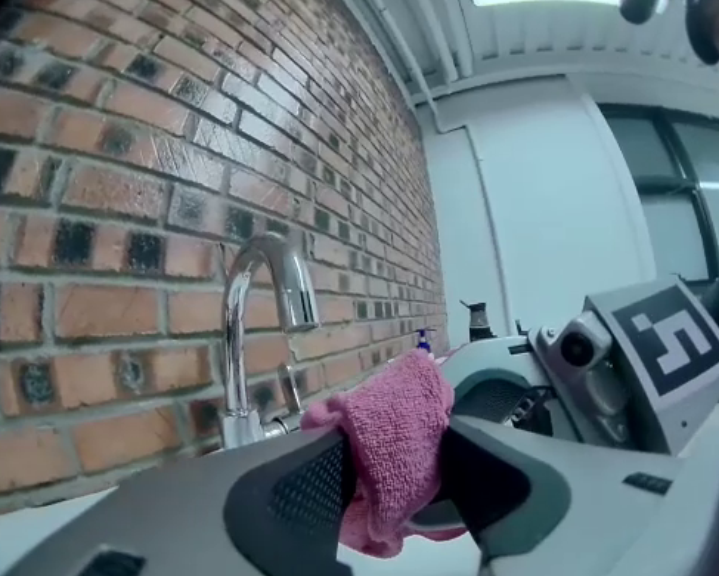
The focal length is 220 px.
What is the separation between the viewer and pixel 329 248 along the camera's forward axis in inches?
18.89

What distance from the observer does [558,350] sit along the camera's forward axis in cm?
8.6

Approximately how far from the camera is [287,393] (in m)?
0.264

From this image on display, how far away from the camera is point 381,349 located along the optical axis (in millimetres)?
605

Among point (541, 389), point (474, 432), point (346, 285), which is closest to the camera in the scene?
point (474, 432)

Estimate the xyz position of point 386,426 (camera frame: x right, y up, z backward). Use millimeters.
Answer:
(9, -50, -71)

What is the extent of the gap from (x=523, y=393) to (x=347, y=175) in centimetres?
61.7

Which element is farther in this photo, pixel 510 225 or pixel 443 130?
pixel 443 130

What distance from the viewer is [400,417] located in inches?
2.87

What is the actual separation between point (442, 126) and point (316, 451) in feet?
7.188

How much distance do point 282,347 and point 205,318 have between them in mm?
127

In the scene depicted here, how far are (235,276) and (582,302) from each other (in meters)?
1.668

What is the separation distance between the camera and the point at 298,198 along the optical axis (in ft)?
1.369

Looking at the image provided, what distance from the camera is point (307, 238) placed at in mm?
426

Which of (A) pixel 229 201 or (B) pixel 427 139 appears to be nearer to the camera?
(A) pixel 229 201

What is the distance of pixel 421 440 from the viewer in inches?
2.74

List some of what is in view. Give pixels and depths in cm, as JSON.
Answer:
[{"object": "faucet", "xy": [235, 328], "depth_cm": 20.5}, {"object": "cloth", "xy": [396, 440], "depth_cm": 6.8}]

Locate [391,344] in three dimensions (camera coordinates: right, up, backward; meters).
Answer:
(0.098, -0.175, -0.662)
